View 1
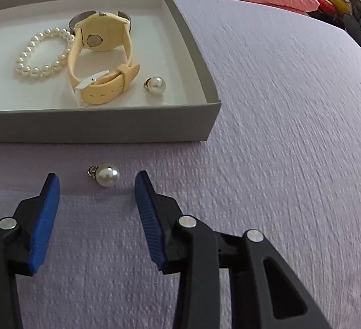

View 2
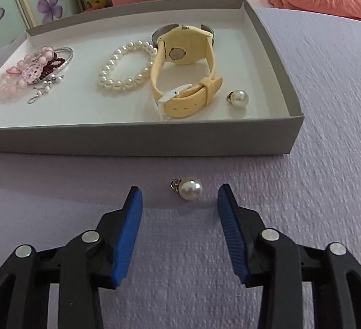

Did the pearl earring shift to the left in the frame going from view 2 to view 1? yes
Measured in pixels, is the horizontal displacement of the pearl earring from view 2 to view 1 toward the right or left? left
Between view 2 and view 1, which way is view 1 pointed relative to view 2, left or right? right
